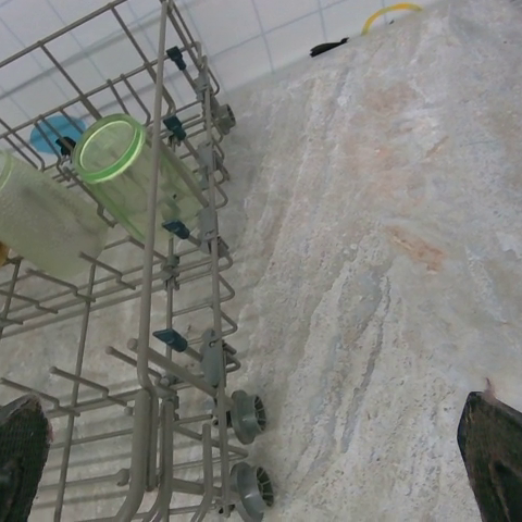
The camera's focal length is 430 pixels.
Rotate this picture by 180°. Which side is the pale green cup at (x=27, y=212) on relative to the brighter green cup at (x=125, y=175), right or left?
right

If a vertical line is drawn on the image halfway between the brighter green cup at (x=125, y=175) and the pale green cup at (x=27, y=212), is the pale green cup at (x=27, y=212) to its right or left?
left

